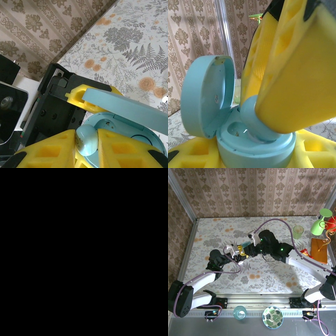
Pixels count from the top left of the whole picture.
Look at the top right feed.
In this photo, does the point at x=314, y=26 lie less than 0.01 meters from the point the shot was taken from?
Nope.
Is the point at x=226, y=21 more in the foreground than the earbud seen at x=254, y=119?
Nope.
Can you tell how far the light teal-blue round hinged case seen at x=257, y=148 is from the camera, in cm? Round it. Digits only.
5
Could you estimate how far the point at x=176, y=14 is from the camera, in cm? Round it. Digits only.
58
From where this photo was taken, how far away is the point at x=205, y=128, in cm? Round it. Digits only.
6
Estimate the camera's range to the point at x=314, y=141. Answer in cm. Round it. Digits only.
7
